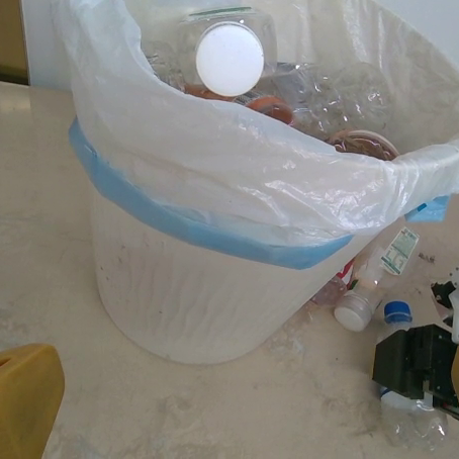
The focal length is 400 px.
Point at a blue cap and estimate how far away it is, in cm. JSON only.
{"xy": [397, 309], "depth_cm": 46.9}
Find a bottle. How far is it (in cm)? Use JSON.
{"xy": [412, 424], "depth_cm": 40.4}
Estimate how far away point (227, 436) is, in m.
0.359
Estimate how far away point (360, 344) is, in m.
0.466
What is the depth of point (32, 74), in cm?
58.8
